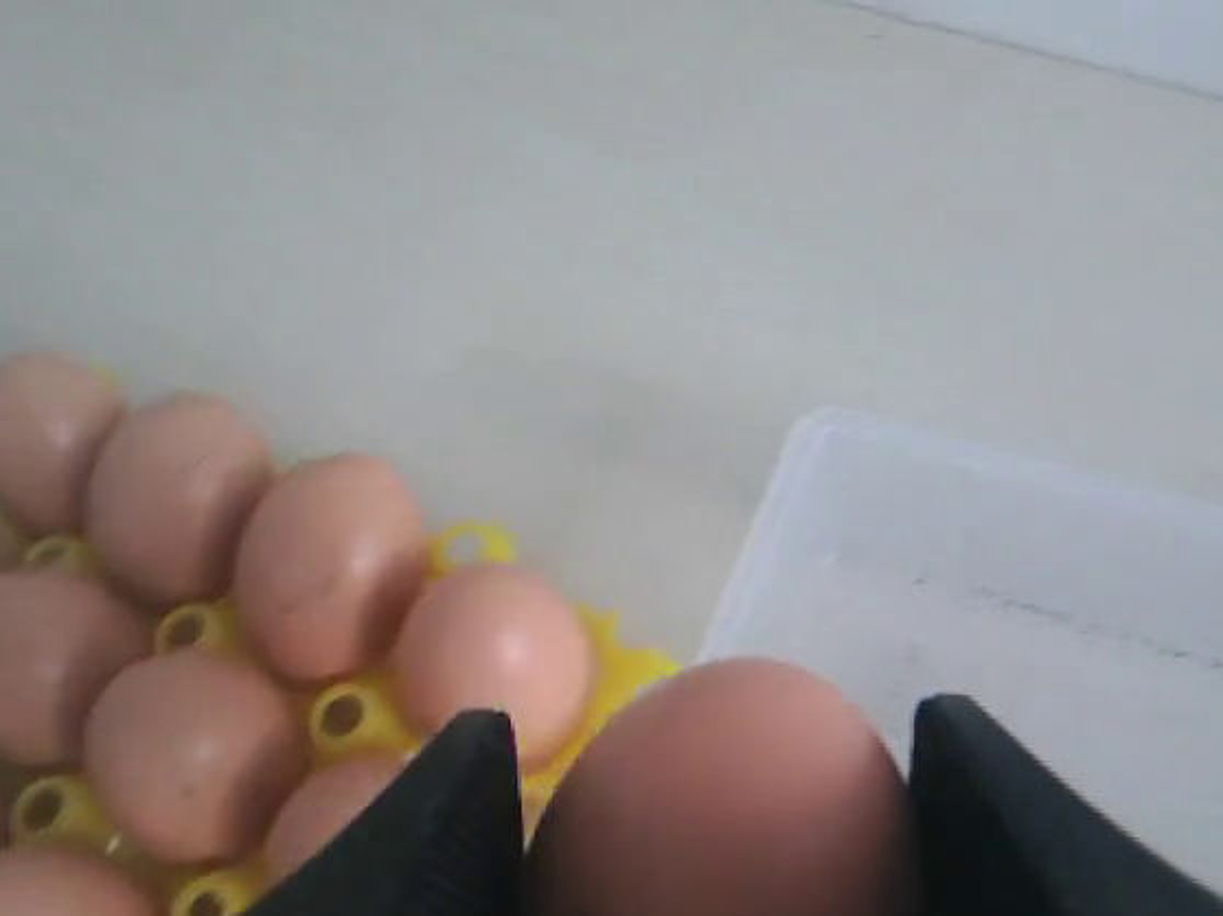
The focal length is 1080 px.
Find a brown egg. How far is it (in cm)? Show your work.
Location: (191, 743)
Opposite edges: (104, 695), (275, 809)
Apparent size = sqrt((275 - 104)^2 + (809 - 695)^2) = 206 px
True size ≈ 4.2 cm
Distance = focal length * true size / apparent size = 1080 * 4.2 / 206 = 22.0 cm
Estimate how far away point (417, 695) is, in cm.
23.4
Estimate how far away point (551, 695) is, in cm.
22.8
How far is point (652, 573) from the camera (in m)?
0.306
